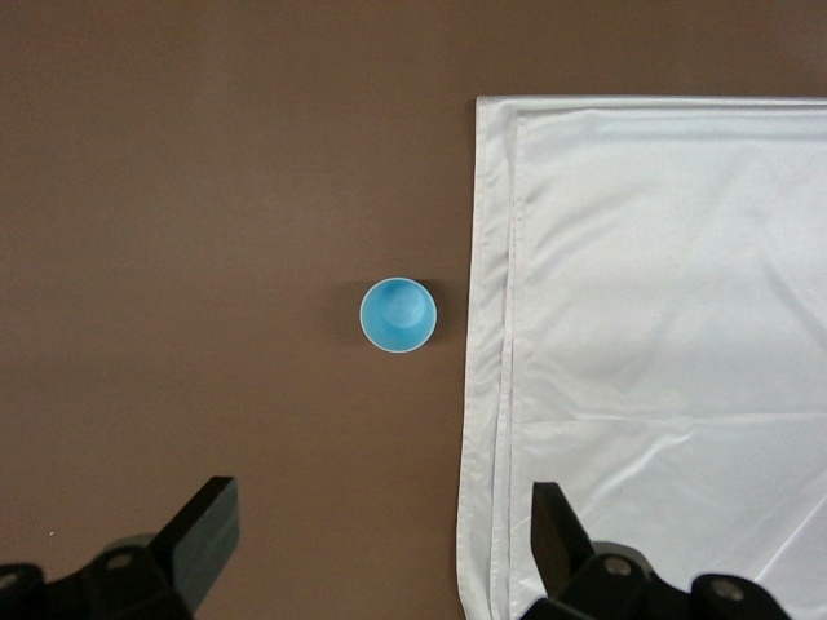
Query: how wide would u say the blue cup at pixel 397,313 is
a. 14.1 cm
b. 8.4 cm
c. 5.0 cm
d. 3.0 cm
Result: b. 8.4 cm
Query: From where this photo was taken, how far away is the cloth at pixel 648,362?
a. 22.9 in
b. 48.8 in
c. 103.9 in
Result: a. 22.9 in
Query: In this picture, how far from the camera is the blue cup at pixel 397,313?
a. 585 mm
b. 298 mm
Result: a. 585 mm
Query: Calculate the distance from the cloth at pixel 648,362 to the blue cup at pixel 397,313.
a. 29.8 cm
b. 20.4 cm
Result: a. 29.8 cm
